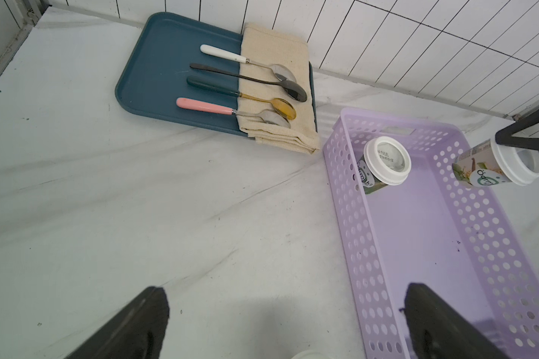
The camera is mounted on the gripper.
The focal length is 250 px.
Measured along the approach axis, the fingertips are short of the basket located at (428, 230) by 26.1 centimeters.
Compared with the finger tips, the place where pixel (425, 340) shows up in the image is lower.
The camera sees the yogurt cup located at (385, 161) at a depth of 37.4 centimeters.
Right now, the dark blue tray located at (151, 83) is 38.3 centimeters from the gripper tips.
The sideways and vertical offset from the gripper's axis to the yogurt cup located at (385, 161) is 16.0 centimeters right and 9.4 centimeters down.
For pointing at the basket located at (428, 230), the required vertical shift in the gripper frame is down.
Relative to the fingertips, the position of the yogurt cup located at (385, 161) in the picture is higher.
